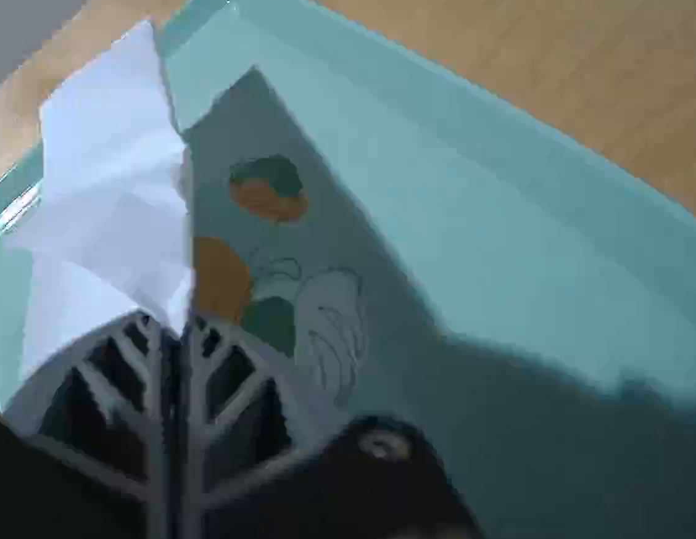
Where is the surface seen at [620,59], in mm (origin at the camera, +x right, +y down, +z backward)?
(96, -70, -214)

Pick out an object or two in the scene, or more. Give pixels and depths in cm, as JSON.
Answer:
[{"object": "paper", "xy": [116, 193], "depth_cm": 15.2}]

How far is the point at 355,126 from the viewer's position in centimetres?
24.4

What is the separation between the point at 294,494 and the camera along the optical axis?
0.234 ft

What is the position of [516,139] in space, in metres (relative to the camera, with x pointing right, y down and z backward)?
(0.055, -0.040, -0.202)

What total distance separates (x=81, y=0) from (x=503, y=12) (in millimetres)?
1234

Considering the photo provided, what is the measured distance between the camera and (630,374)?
0.175 m

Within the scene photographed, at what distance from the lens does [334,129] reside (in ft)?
0.811

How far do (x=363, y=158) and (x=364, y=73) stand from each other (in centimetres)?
3.9

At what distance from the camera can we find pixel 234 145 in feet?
0.870

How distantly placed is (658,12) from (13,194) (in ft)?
1.050

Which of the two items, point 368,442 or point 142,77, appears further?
point 142,77

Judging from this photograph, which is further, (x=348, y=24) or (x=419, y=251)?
(x=348, y=24)

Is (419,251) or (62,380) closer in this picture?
(62,380)

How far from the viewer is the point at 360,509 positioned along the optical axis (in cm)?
7.1

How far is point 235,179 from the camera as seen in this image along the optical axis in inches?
10.10

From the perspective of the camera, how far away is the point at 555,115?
8.48 inches
